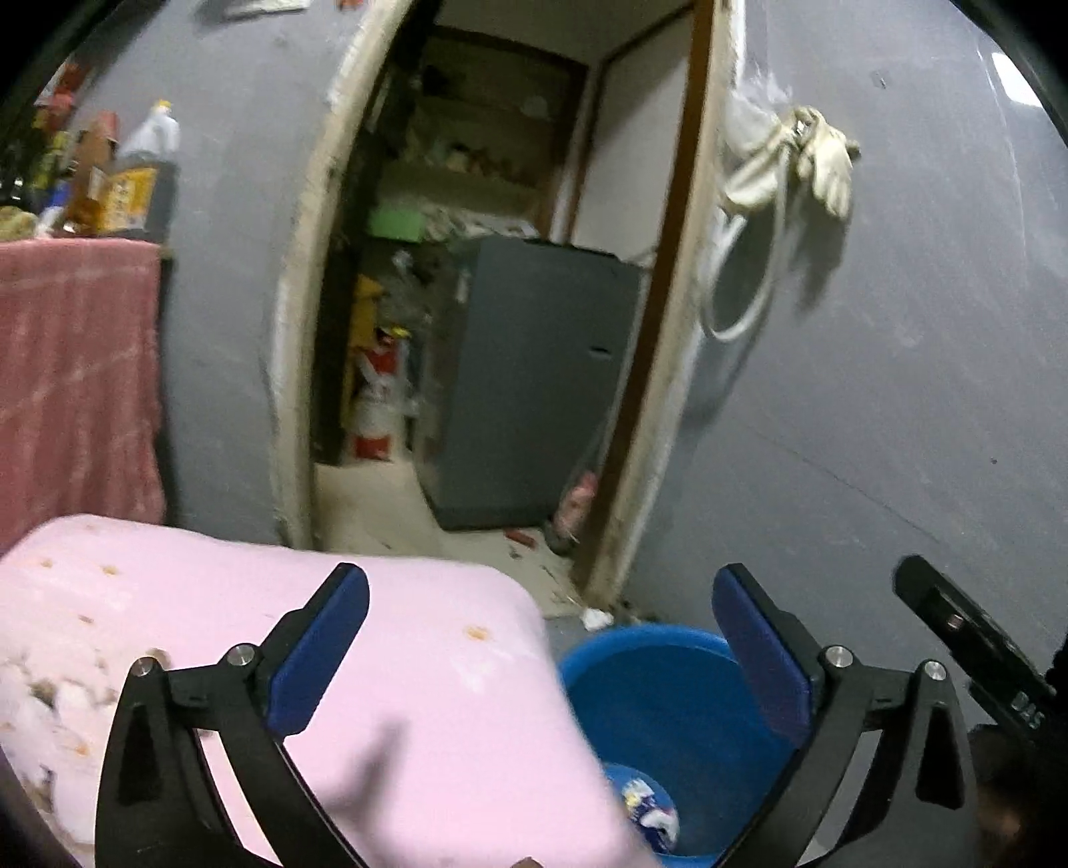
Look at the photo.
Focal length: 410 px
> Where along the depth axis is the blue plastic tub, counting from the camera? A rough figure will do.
391 mm
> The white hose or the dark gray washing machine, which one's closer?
The white hose
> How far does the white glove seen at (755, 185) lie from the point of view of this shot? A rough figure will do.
546 mm
